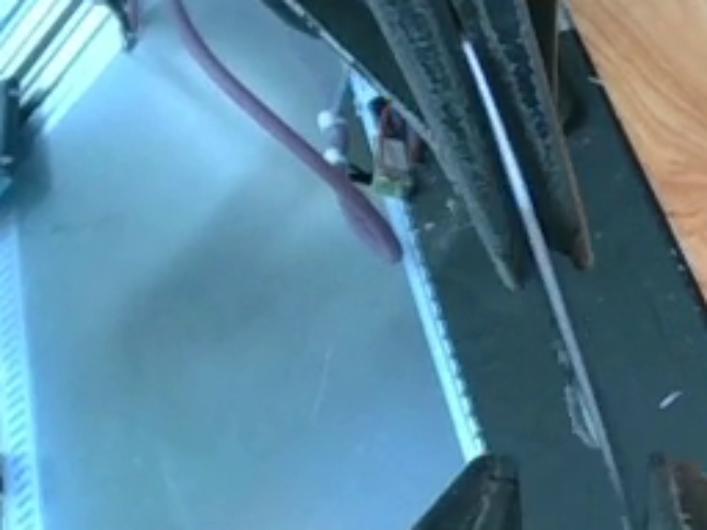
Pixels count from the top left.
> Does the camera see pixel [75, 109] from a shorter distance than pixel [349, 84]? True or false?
False.
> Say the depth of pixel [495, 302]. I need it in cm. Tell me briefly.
The camera sees pixel [495, 302] at a depth of 52.2 centimeters.
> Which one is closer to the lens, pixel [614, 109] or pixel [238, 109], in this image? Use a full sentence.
Pixel [614, 109] and pixel [238, 109] differ in depth, and the closer of them is pixel [614, 109].
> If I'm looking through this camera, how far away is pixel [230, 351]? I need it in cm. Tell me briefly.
The depth at pixel [230, 351] is 67.8 centimeters.
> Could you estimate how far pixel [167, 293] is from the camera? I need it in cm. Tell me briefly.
From the lens, pixel [167, 293] is about 74.9 centimeters away.
